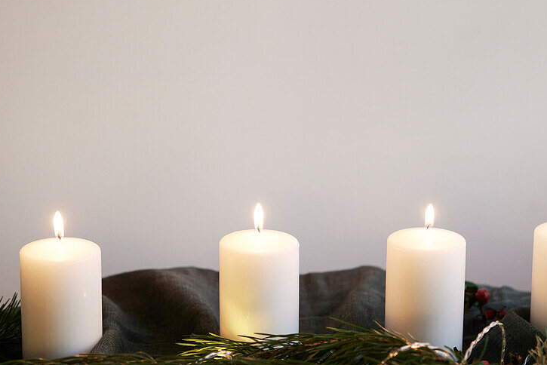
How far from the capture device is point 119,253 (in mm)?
1563

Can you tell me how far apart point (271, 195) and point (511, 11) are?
0.65m

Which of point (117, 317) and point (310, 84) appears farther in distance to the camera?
point (310, 84)

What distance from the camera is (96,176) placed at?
150 cm

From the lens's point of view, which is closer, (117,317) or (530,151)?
(117,317)

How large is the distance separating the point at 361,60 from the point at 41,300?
39.0 inches

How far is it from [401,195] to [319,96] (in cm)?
30

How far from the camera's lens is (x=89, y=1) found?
4.63 ft

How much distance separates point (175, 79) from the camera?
1.45 metres

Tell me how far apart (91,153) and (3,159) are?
0.65 feet

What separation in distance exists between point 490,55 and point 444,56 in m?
0.10

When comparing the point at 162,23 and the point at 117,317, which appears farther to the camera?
the point at 162,23

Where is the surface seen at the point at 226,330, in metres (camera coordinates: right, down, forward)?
(-0.05, 0.16, 0.69)

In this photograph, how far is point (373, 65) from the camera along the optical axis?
146cm

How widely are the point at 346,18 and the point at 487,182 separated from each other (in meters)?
0.49

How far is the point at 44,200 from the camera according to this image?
152cm

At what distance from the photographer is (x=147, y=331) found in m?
0.76

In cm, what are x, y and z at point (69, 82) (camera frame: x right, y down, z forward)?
(-44, -22, 144)

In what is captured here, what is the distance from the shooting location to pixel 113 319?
29.0 inches

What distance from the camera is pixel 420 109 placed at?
1473mm

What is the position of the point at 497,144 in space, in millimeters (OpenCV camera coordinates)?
(505, -86, 1502)
